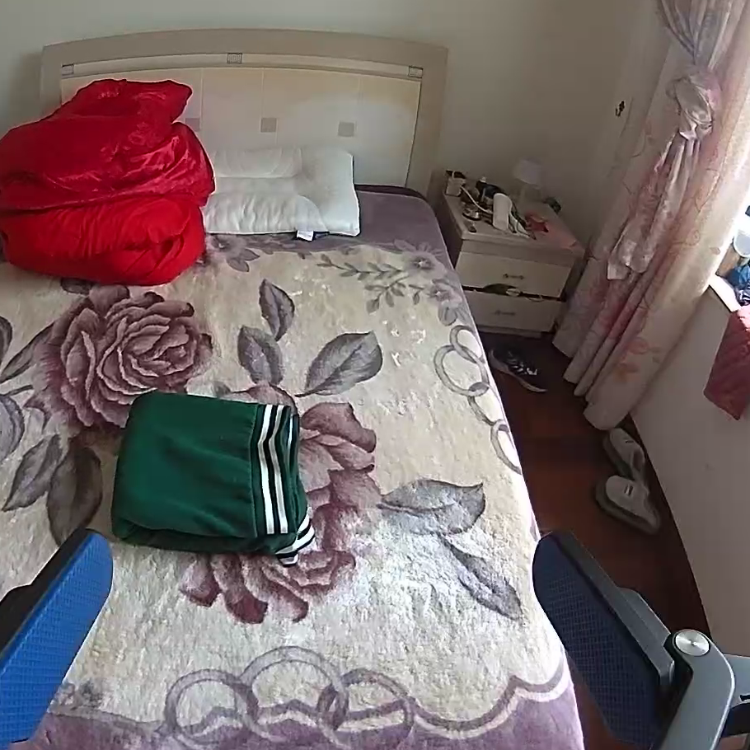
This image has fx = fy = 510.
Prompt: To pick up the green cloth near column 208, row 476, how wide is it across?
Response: Roughly 37.4 cm.

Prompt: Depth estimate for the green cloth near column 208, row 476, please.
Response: Roughly 97.3 cm.

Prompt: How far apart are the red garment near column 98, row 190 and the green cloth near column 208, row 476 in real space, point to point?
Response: Roughly 88.9 cm.

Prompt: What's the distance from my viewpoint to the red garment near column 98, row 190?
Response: Roughly 126.3 cm.

